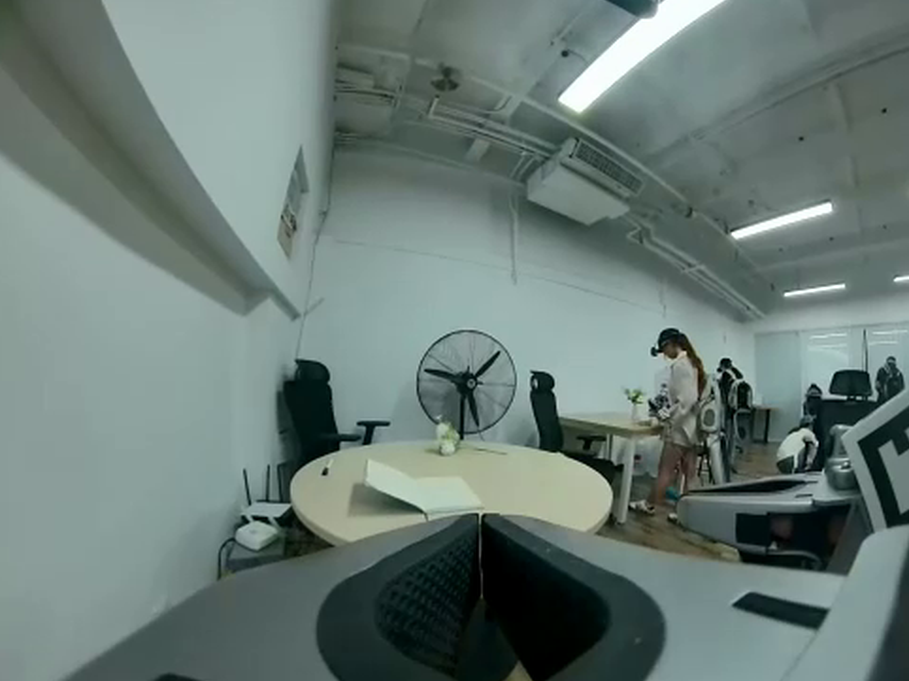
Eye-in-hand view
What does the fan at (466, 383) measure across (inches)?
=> 31.8 inches or so.
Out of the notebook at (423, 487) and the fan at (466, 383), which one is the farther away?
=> The fan lies farther out.
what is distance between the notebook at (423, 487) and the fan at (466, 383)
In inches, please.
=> Around 55.2 inches.
